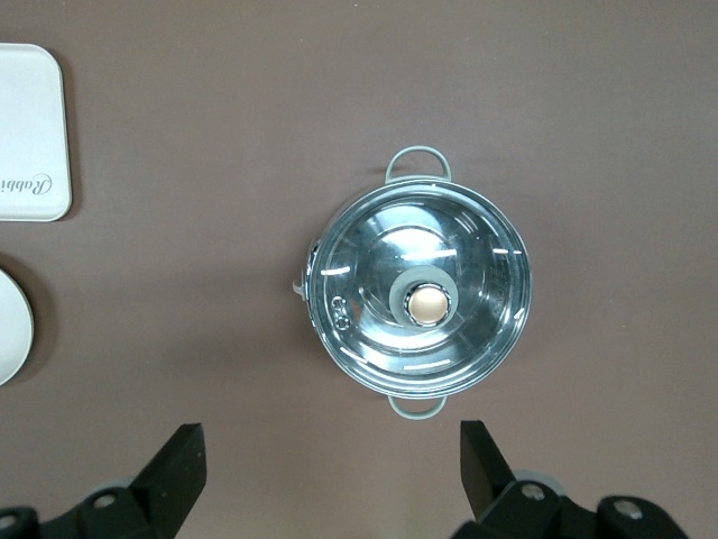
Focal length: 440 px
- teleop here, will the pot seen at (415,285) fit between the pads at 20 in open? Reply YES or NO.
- YES
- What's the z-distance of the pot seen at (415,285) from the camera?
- The camera is 416 mm from the pot seen at (415,285).
